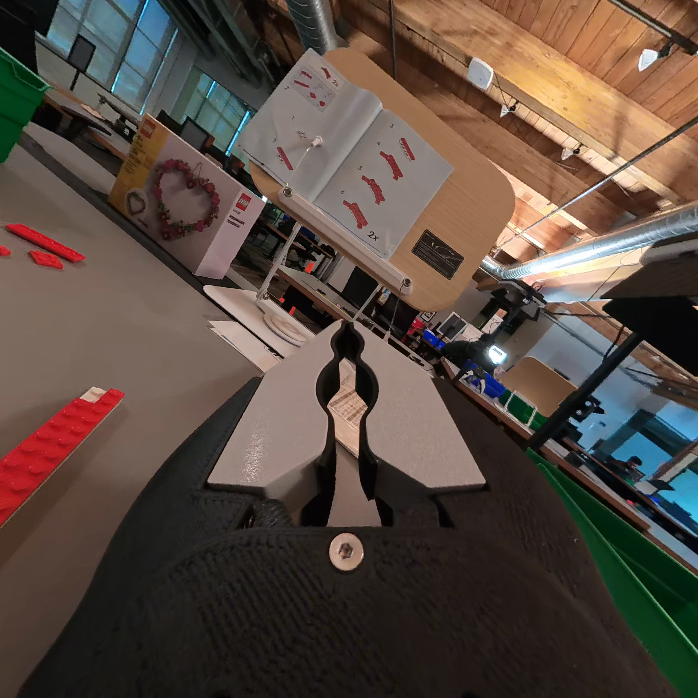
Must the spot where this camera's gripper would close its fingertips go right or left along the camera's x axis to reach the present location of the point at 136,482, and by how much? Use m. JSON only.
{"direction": "left", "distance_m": 0.104}

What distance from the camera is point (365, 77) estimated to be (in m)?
0.40

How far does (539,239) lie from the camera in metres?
4.98

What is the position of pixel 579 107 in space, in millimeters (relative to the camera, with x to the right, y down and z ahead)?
(2046, -2146, 2597)

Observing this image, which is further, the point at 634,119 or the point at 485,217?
the point at 634,119

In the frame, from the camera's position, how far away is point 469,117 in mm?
3840

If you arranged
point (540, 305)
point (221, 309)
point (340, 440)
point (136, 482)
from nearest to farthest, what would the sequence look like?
1. point (136, 482)
2. point (340, 440)
3. point (221, 309)
4. point (540, 305)

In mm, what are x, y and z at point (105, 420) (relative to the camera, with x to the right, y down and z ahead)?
(-132, 39, 159)

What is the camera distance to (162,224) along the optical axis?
0.42 metres

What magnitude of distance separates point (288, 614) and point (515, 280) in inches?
66.91

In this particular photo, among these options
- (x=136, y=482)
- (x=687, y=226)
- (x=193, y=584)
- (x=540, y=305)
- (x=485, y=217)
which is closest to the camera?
(x=193, y=584)

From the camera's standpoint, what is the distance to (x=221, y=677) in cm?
3.8

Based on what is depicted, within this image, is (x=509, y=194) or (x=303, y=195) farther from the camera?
(x=509, y=194)

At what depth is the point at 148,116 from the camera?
1.338 ft

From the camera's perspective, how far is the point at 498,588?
1.80 inches

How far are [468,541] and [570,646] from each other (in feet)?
0.05

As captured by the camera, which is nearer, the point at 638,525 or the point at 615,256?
the point at 638,525

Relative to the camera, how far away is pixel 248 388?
0.303ft

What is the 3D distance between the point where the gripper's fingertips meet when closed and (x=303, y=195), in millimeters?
304

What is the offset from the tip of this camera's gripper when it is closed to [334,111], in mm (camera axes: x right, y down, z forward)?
(-19, -303, 237)

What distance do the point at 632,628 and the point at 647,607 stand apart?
0.01 meters

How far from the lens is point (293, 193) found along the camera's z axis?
0.36 metres

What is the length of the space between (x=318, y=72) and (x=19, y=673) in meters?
0.55

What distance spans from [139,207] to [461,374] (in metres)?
1.46

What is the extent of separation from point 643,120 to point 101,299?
4.05m

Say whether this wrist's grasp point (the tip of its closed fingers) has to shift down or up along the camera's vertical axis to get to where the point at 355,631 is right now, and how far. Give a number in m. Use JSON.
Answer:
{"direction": "down", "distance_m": 0.054}

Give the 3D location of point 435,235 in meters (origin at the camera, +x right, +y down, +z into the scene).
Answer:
(0.122, -0.160, 0.412)
